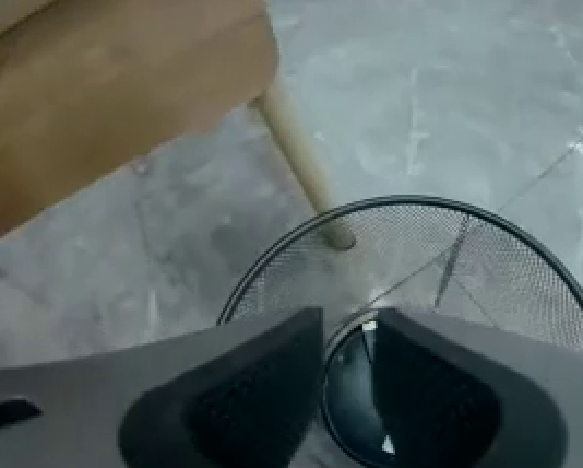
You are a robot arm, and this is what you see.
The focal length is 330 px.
depth of the spot at 424,9
Measure in inches.
Answer:
around 29.6 in
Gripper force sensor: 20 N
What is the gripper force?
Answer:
The gripper force reads 20 N.
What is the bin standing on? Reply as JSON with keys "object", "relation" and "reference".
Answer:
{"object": "bin", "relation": "on", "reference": "floor"}
ok so the spot at 114,117 and the spot at 337,77, which one is further away from the camera in this shot
Answer:
the spot at 337,77
In this picture, how far from the camera is the spot at 254,123? Measure in inches.
Answer:
around 26.5 in
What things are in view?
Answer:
Mesh bin, wooden furniture with a leg, grey floor, gripper fingers
The spot at 490,119 is it farther from camera than the table leg at 298,158? Reply YES or NO.
Answer:
YES
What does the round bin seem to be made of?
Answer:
Dark metal mesh
